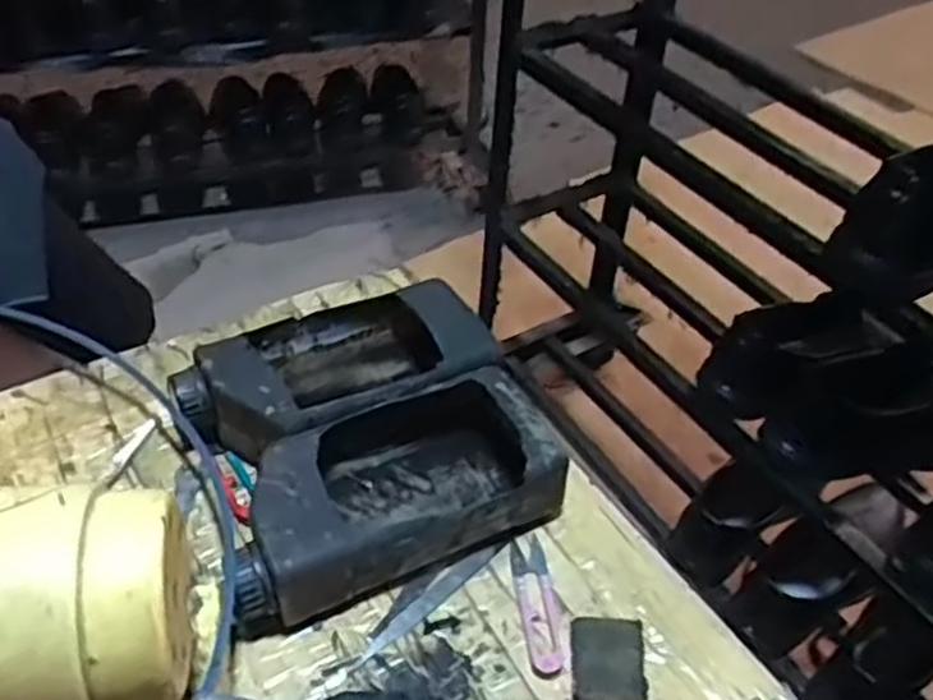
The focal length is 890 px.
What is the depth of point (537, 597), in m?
0.550
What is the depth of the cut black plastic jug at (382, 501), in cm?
58.5
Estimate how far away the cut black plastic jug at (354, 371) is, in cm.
66.1
